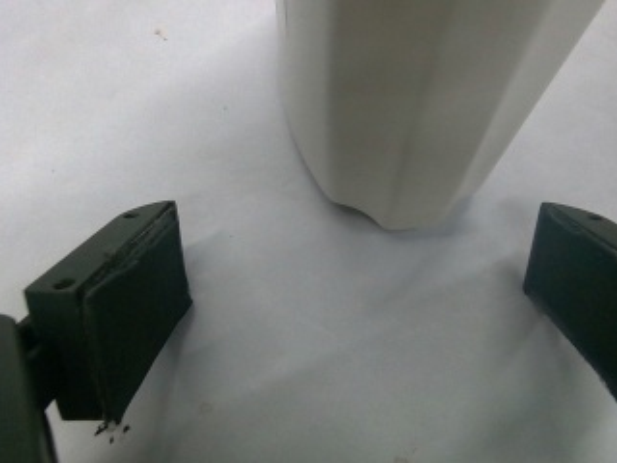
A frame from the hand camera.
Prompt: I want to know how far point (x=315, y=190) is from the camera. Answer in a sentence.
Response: It's 4.5 in away.

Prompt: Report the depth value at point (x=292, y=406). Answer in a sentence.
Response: It's about 3.6 in away.

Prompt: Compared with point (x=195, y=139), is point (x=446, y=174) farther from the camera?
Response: no

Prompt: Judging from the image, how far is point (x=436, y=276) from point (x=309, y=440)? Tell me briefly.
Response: Roughly 1.9 in.

